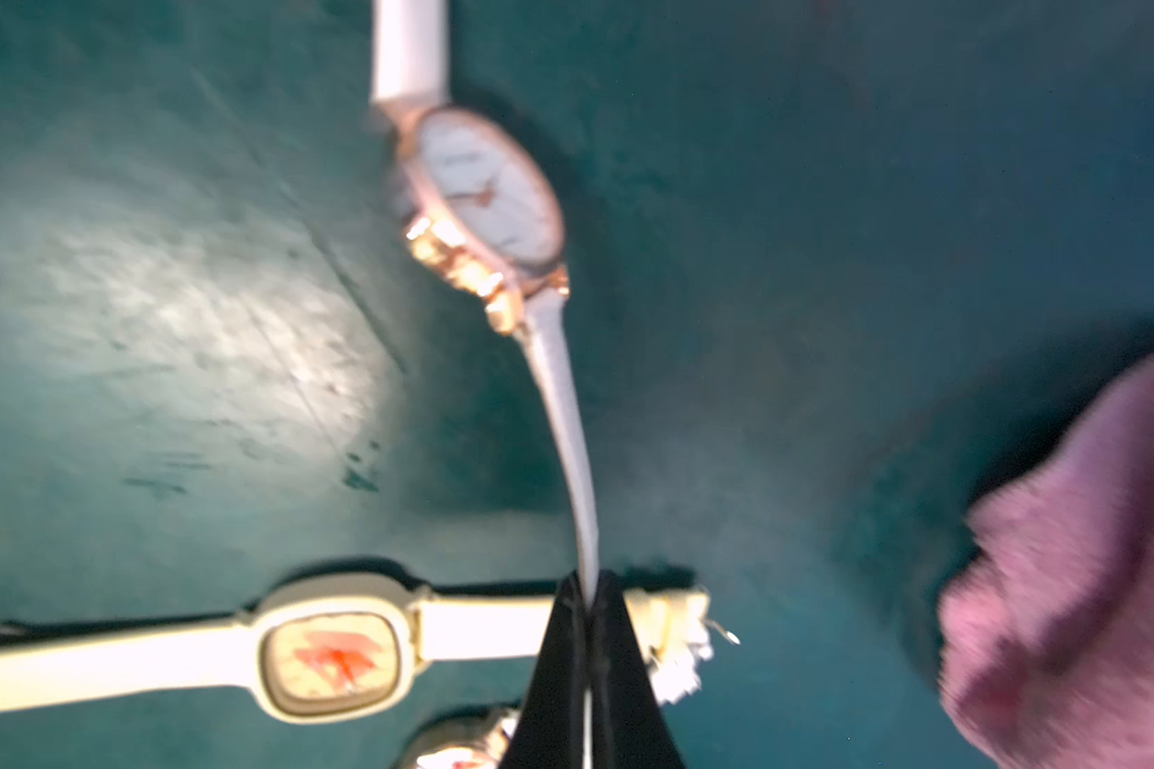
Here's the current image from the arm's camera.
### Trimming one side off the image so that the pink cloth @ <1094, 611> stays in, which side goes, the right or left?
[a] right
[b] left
b

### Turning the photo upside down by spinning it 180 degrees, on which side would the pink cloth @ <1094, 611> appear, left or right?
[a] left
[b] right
a

